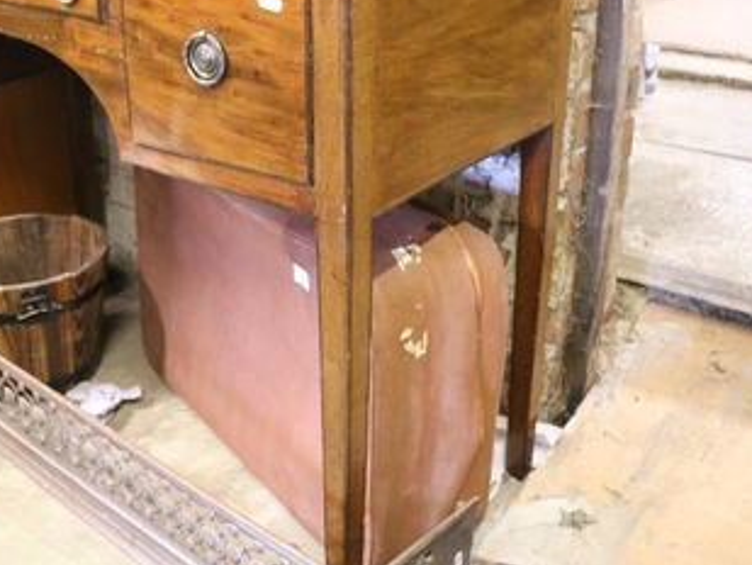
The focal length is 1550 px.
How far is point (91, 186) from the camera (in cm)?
312.6
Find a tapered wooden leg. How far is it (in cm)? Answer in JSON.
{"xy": [531, 295], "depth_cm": 226.2}
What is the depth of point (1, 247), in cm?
280.5
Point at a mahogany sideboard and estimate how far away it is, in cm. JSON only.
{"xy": [244, 52], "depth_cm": 181.7}
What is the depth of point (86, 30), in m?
2.018
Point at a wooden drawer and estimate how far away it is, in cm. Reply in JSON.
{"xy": [244, 37], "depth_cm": 181.0}
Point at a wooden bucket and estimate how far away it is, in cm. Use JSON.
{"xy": [27, 291], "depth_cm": 253.6}
